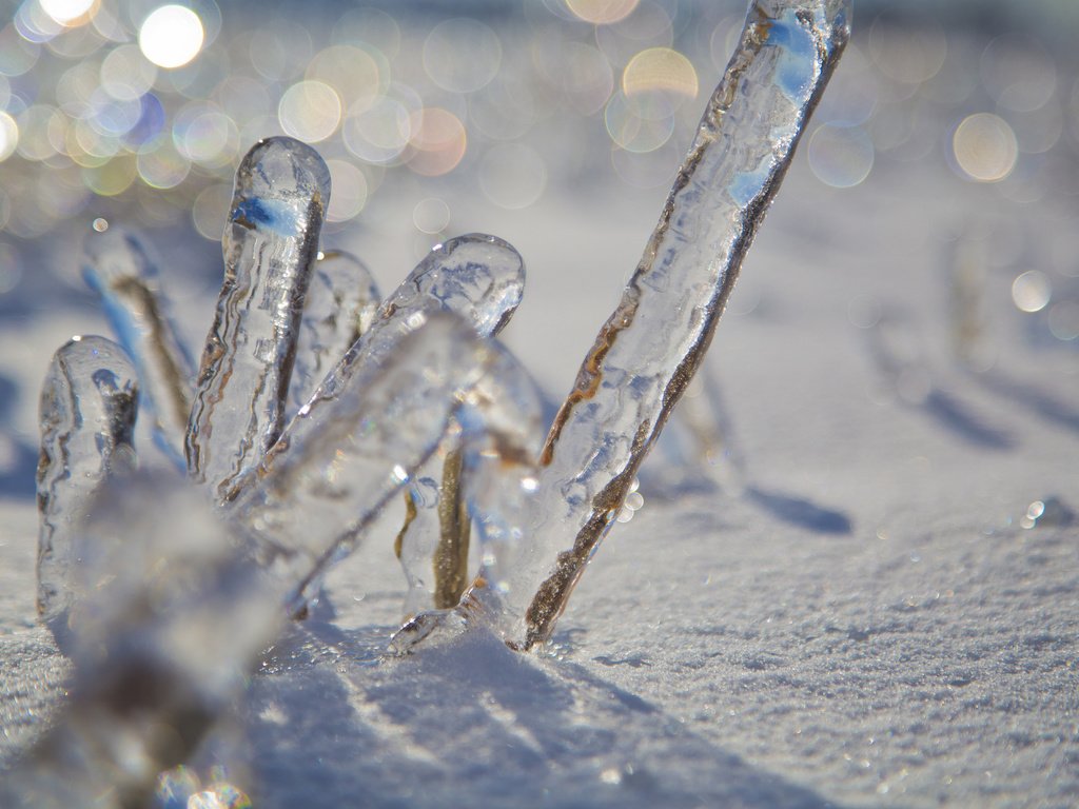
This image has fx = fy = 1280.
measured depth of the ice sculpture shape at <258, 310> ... 14 cm.
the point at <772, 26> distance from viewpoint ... 13 cm.
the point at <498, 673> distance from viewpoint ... 13 cm.
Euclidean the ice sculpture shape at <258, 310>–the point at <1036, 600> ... 10 cm.
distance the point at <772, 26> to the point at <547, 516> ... 6 cm.
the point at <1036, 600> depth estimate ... 15 cm.
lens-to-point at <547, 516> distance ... 14 cm.
